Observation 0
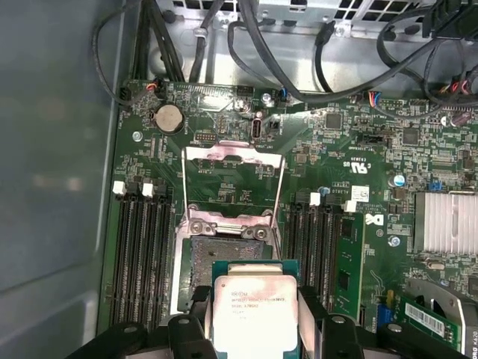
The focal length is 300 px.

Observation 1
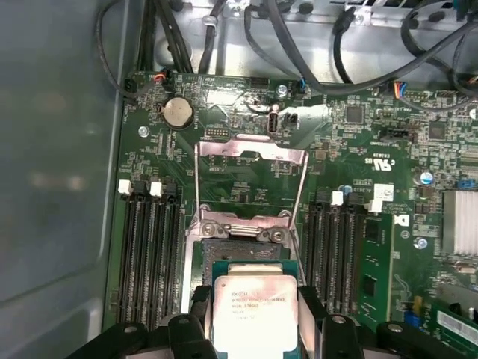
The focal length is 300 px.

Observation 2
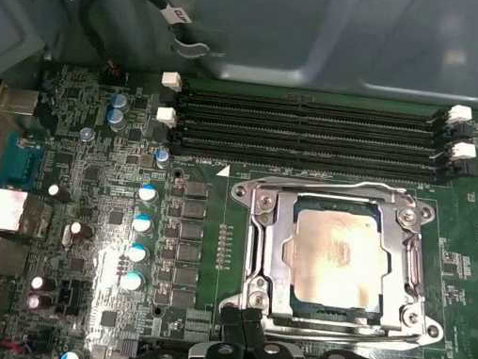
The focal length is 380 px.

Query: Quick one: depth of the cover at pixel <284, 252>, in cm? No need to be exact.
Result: 17
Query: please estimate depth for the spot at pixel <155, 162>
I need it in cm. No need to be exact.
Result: 19
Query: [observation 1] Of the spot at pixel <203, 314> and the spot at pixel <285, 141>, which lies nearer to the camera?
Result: spot at pixel <203, 314>
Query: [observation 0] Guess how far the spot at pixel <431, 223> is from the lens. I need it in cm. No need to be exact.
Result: 20
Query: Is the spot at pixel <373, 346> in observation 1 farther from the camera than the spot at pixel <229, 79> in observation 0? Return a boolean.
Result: false
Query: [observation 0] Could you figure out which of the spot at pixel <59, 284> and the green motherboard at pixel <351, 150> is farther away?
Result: green motherboard at pixel <351, 150>
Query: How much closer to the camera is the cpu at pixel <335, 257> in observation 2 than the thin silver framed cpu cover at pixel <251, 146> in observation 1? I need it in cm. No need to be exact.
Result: 3
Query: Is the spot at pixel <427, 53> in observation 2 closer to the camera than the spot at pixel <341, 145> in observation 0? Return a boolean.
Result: true
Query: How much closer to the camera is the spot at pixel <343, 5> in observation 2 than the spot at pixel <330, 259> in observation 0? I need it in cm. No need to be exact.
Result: 6
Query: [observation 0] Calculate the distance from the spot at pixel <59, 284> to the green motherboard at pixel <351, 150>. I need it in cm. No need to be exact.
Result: 21
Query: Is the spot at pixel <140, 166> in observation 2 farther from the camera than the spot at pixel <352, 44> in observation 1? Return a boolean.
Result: false
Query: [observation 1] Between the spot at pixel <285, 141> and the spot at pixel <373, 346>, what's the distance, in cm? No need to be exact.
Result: 14
